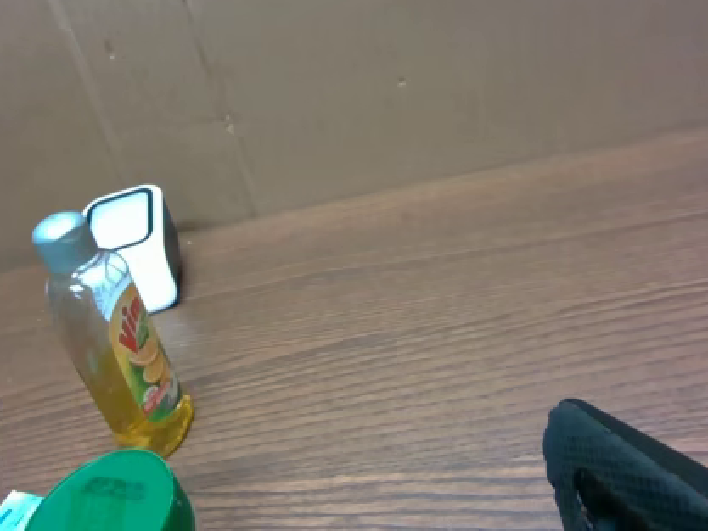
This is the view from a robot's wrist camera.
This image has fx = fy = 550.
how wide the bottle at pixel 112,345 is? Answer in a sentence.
A gripper closing on the bottle at pixel 112,345 needs an opening of about 0.050 meters.
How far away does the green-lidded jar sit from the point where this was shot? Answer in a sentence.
The camera sees the green-lidded jar at a depth of 0.226 meters.
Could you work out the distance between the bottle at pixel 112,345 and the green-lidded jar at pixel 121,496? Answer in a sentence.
Going straight from the bottle at pixel 112,345 to the green-lidded jar at pixel 121,496 covers 0.107 meters.
